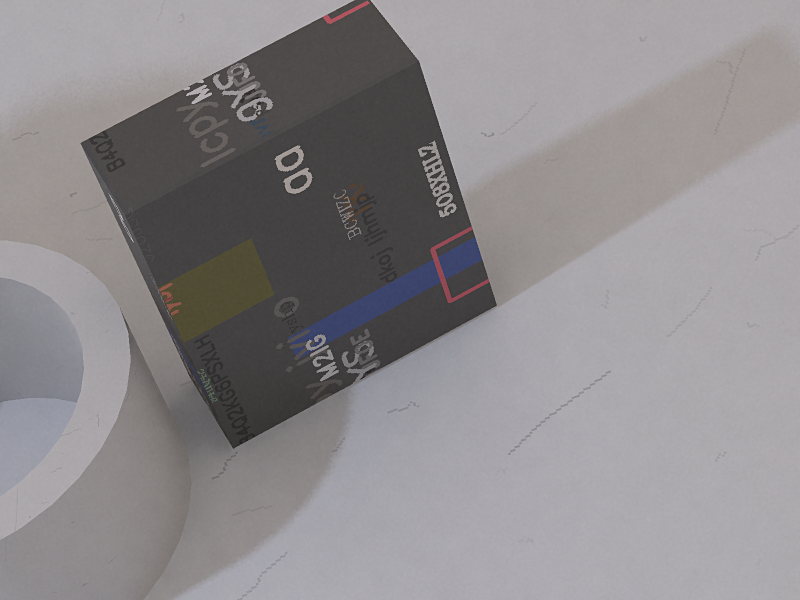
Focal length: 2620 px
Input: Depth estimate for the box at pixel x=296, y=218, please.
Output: Approx. 59.9 centimeters
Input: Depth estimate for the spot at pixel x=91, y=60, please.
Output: Approx. 74.6 centimeters
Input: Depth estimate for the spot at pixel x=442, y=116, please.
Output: Approx. 69.7 centimeters
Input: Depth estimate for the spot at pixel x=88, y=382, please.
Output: Approx. 59.9 centimeters
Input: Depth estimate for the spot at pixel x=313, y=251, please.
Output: Approx. 60.8 centimeters
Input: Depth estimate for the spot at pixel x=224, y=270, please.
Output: Approx. 60.0 centimeters
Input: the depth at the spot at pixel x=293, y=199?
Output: Approx. 59.5 centimeters
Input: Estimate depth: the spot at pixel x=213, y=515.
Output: Approx. 62.7 centimeters
